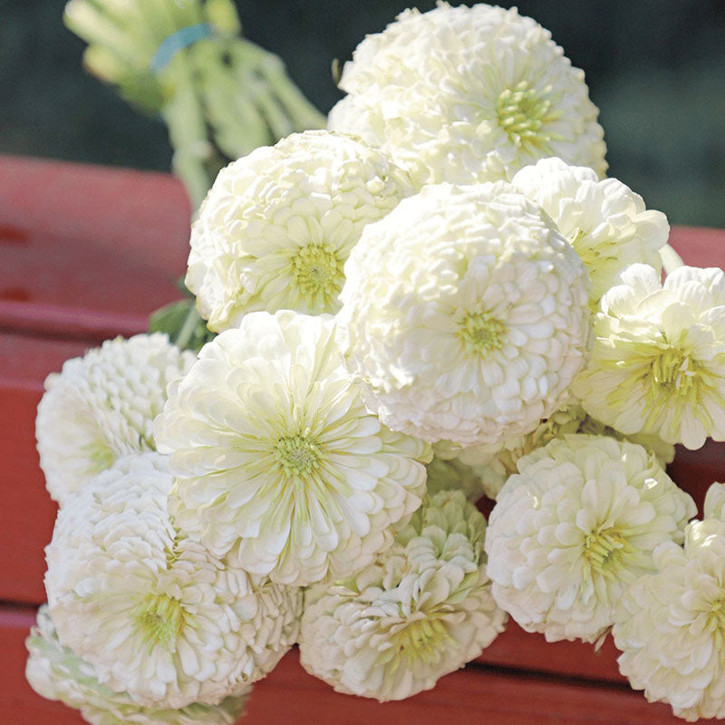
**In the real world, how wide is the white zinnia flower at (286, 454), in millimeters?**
80 mm

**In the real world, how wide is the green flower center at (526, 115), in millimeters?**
25 mm

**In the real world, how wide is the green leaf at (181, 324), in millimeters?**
25 mm

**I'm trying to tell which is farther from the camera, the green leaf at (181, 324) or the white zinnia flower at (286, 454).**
the green leaf

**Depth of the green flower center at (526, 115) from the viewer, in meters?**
0.512 m

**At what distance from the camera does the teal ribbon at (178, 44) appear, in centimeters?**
70.9 cm

